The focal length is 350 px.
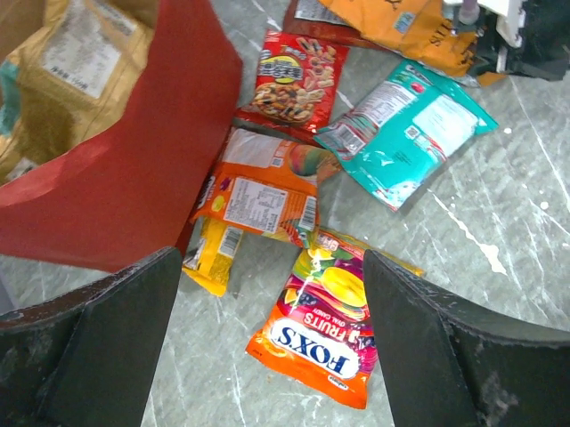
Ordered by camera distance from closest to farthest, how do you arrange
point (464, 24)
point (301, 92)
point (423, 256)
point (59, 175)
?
1. point (59, 175)
2. point (464, 24)
3. point (423, 256)
4. point (301, 92)

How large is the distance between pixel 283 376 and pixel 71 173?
311 millimetres

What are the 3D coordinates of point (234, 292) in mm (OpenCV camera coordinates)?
(-59, 92, 418)

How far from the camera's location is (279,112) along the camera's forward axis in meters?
0.419

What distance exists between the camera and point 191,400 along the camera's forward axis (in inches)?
15.76

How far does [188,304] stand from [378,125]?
1.009ft

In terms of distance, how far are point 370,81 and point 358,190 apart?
14.6cm

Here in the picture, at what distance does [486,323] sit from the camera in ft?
0.238

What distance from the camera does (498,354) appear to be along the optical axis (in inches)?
2.44

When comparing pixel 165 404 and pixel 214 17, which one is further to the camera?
pixel 165 404

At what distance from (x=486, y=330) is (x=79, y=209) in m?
0.222

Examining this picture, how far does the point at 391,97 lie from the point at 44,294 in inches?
19.89

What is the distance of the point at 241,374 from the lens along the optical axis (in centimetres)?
39.8

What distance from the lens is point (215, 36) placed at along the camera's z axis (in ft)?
1.033

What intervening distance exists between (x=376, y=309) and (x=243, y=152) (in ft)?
1.017

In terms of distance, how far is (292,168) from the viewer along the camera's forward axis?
0.391 meters

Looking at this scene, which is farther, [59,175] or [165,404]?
[165,404]

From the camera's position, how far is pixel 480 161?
0.405 meters

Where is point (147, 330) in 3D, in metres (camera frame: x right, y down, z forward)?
(-0.047, 0.040, 0.120)

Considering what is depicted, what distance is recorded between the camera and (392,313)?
11.7 cm

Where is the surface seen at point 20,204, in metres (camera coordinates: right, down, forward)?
(-0.140, -0.006, 0.183)

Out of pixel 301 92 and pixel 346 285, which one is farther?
pixel 301 92

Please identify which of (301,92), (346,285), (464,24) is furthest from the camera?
(301,92)
